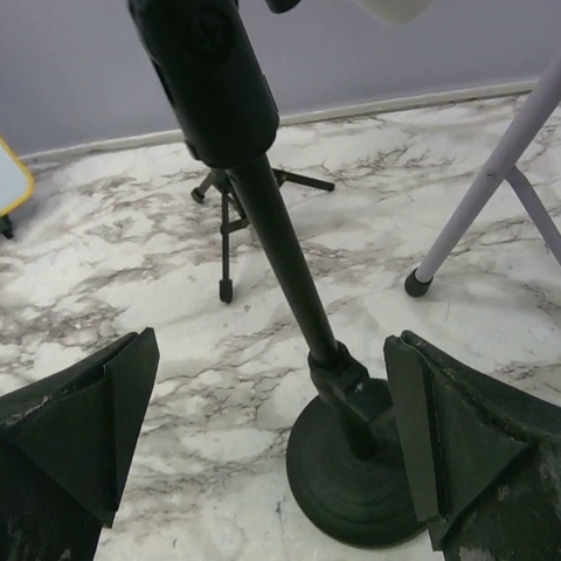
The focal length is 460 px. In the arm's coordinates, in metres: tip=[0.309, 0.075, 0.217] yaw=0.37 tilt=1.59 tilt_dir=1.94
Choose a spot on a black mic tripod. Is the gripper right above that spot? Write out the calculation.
Black mic tripod: pixel (237, 224)
Spot straight below the gripper: (358, 506)
Offset right in the image ≈ -0.090 m
Offset up in the image ≈ 0.265 m
Image right, in the arm's axes = (cos(yaw), sin(yaw)) = (cos(0.37), sin(0.37)) = (0.932, 0.362)
Image up, in the arm's axes = (-sin(yaw), cos(yaw)) = (-0.362, 0.932)
Move = offset right × image right + offset up × image up = -0.090 × (0.932, 0.362) + 0.265 × (-0.362, 0.932) = (-0.180, 0.214) m
New position = tip + move = (0.309, 0.075) + (-0.180, 0.214) = (0.129, 0.289) m
Length of the move = √((-0.180)² + 0.214²) = 0.280 m
Lined up (within 0.02 m)? 0.280 ≥ 0.02, so no
